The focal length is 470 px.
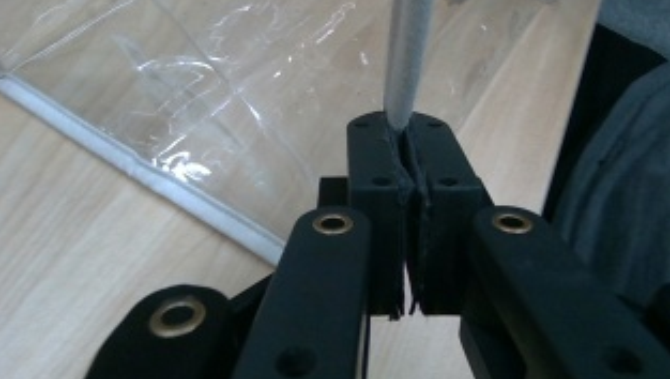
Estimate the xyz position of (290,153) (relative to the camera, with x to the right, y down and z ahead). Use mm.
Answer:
(-21, -18, 224)

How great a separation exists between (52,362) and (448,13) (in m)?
0.265

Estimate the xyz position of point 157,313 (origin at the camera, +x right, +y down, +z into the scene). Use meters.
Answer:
(-0.024, 0.016, 0.064)

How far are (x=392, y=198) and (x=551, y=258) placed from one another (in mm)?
29

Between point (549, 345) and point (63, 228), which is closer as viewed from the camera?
point (549, 345)

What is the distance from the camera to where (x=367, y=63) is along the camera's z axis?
0.256m

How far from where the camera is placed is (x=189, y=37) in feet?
0.838

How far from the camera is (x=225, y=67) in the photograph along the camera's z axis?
24.7 cm

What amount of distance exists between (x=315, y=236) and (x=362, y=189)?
1.4 cm

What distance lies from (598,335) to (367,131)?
0.069m

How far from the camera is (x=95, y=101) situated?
0.759 ft

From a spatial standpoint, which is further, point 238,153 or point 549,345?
point 238,153

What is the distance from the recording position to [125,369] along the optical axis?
5.6cm

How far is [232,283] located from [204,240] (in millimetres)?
23

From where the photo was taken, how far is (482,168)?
22.6cm

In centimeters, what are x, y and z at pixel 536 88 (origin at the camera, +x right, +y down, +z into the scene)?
(11.5, -5.7, 25.5)

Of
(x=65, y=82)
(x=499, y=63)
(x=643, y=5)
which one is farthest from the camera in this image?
(x=643, y=5)

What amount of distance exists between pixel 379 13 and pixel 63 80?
0.175 meters

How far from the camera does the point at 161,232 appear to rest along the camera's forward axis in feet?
0.665

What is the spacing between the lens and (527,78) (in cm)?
26.0

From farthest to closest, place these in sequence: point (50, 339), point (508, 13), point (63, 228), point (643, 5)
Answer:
point (643, 5)
point (508, 13)
point (63, 228)
point (50, 339)

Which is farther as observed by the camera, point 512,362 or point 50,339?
point 50,339

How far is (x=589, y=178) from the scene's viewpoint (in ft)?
0.890
